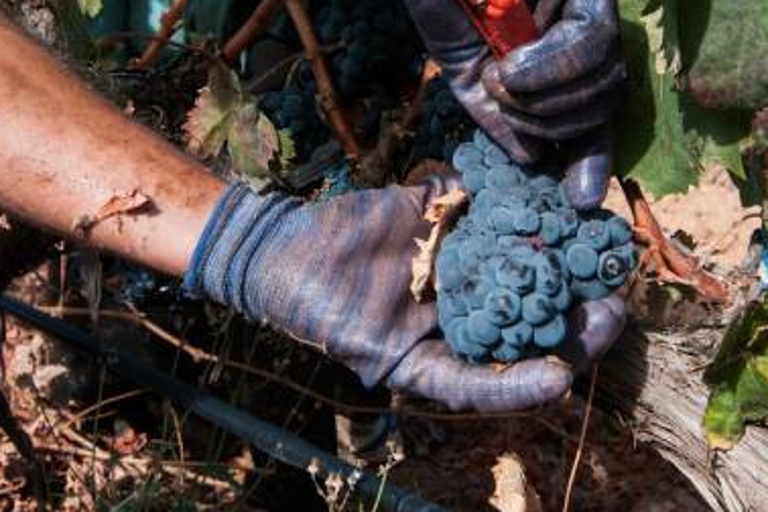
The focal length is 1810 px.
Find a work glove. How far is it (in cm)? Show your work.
Position in the image: (370, 293)
Edge pixels: (204, 228), (569, 378)
Size in pixels = √((569 − 204)² + (378 − 228)²) = 395 px
Real size ≈ 19.7 cm
Distance = focal length × real size / size in pixels = 1810 × 19.7 / 395 = 90.3 cm
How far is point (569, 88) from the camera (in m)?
0.875
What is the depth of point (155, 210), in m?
0.901
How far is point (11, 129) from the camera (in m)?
0.895
